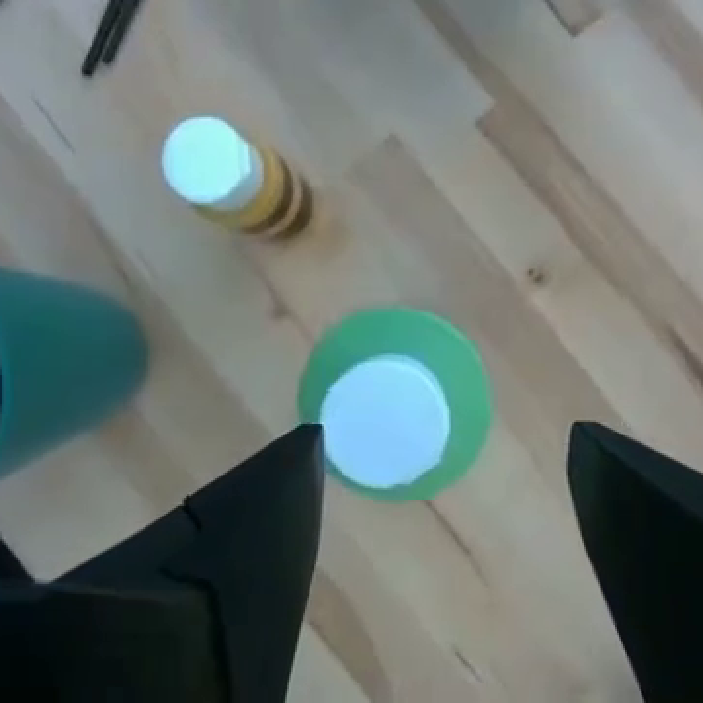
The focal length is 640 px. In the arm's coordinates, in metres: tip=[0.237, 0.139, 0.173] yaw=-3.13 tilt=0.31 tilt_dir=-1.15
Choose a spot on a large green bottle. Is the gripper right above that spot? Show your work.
Large green bottle: at (389, 422)
Going straight down, the gripper lands at: (469, 408)
Gap right in the picture: about -0.016 m
Gap up in the picture: about 0.001 m
Picture right, in the arm's axes = (cos(yaw), sin(yaw)) = (cos(-3.13), sin(-3.13)) = (-1.000, -0.012)
Picture up, in the arm's axes = (-sin(yaw), cos(yaw)) = (0.012, -1.000)
Move = gap right * picture right + gap up * picture up = -0.016 * (-1.000, -0.012) + 0.001 * (0.012, -1.000) = (0.016, -0.001) m
Goal = tip + move = (0.237, 0.139) + (0.016, -0.001) = (0.253, 0.138) m
Distance to move = sqrt(0.016^2 + (-0.001)^2) = 0.016 m
Lined up (within 0.02 m)? 0.016 < 0.02, so yes
